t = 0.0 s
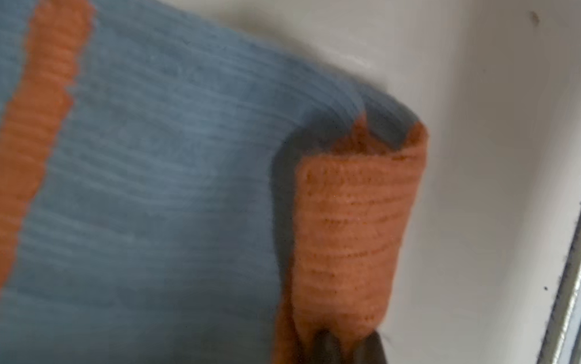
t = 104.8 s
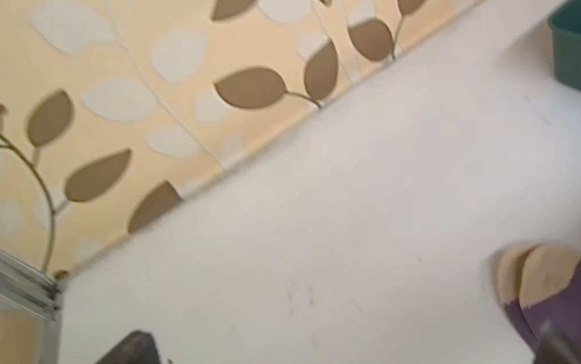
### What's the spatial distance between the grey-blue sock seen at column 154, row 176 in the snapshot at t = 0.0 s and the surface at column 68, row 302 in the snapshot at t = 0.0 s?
26 millimeters

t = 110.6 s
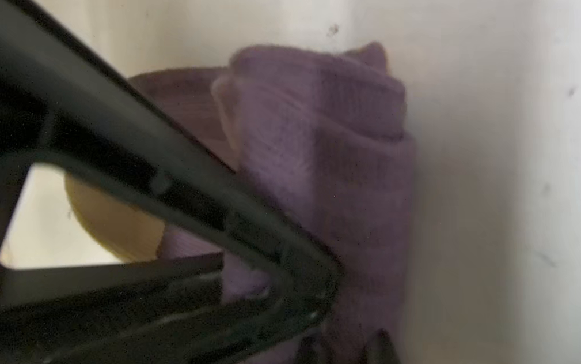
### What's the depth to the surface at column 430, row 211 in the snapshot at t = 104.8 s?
438 millimeters

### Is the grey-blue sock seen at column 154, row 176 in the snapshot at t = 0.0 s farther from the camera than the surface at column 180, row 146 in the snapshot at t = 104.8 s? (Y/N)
N

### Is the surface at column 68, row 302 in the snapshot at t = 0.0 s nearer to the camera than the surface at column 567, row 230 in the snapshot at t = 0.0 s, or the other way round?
the surface at column 68, row 302 in the snapshot at t = 0.0 s

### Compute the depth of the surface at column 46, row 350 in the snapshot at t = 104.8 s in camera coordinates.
639 millimeters

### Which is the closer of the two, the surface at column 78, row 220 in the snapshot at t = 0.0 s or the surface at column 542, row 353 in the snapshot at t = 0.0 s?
the surface at column 78, row 220 in the snapshot at t = 0.0 s

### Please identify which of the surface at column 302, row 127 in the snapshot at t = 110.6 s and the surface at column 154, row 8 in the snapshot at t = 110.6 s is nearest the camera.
the surface at column 302, row 127 in the snapshot at t = 110.6 s

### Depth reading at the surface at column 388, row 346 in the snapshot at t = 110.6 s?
88 millimeters

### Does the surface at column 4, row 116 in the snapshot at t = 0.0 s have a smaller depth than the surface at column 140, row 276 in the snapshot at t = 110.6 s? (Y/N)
Y

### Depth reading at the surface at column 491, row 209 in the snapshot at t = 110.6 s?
81 millimeters

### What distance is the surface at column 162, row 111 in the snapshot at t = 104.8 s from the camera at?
591 millimeters

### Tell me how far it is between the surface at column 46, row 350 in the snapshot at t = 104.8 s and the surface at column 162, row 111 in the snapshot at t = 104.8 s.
358 millimeters

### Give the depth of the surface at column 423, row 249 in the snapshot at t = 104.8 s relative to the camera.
417 millimeters

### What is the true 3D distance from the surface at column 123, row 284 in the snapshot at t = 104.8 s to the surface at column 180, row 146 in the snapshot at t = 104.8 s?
195 millimeters

